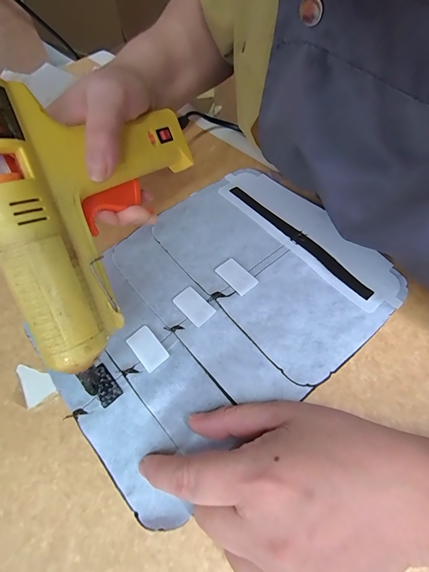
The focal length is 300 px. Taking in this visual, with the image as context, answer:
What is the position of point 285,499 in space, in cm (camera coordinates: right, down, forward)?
(3.0, 9.0, 12.7)

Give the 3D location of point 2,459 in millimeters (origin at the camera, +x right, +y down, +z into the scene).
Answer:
(-138, 113, 193)

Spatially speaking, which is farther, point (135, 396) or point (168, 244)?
point (168, 244)

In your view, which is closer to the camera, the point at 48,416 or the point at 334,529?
the point at 334,529

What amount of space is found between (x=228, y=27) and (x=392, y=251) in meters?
0.238

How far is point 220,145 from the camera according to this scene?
1.084 ft

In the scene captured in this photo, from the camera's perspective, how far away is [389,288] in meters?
0.234

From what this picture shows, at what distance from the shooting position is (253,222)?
0.269 meters

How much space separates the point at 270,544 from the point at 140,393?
0.373 ft

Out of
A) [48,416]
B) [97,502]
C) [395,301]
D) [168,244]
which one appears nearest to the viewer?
[97,502]

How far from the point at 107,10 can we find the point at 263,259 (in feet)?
4.468

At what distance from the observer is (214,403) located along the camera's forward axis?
201 millimetres

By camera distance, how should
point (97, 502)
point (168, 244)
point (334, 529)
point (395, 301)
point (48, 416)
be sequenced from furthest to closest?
point (168, 244) → point (395, 301) → point (48, 416) → point (97, 502) → point (334, 529)

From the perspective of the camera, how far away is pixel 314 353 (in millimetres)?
211

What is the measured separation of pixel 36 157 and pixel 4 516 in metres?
0.211

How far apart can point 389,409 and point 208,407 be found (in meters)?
0.117

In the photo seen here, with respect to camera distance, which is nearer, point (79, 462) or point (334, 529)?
point (334, 529)

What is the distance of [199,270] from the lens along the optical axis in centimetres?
24.7

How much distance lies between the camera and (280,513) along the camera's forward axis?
0.125 m

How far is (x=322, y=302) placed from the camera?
0.758ft

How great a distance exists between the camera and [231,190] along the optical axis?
0.294 m

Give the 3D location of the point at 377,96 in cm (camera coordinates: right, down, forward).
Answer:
(9.3, -10.8, 17.2)

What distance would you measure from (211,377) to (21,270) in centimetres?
13.4
